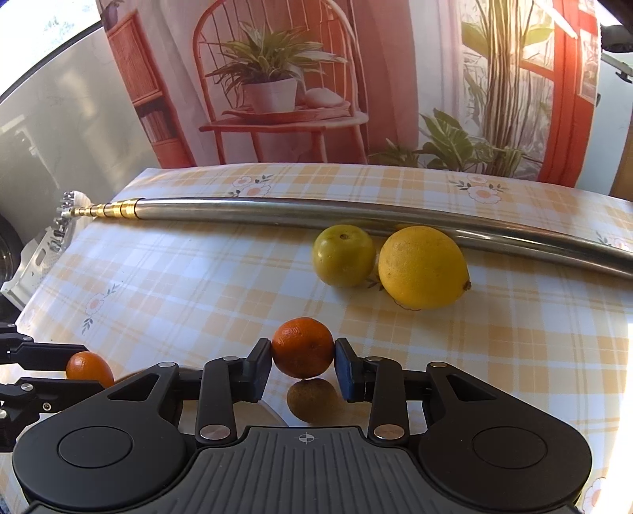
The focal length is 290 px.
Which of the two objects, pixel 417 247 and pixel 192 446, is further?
pixel 417 247

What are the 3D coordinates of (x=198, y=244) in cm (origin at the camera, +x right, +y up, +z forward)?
(-11.0, 3.3, 29.8)

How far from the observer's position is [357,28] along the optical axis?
1.351 ft

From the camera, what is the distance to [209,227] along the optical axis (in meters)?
0.314

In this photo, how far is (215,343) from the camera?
0.216 metres

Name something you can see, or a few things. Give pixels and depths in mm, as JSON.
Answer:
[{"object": "green apple", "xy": [343, 255], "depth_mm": 202}, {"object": "brown kiwi-like fruit", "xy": [311, 399], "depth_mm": 156}, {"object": "small mandarin", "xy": [302, 347], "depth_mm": 122}, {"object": "lemon", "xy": [422, 267], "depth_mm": 172}]

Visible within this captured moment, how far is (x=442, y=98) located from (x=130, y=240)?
601 mm

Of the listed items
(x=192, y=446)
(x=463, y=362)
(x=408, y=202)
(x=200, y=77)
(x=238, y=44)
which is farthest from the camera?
(x=200, y=77)

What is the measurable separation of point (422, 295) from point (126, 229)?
1.269 ft

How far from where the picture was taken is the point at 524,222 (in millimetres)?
235

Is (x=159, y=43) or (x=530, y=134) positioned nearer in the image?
(x=530, y=134)

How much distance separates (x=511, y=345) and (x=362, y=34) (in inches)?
22.65

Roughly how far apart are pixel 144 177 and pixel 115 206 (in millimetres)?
149

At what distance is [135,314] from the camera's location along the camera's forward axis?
254 mm

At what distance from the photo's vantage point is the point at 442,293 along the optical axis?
173mm

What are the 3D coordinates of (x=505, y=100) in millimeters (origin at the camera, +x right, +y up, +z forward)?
(389, 339, 392)

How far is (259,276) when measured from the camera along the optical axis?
9.85 inches

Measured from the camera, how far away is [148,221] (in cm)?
36.0
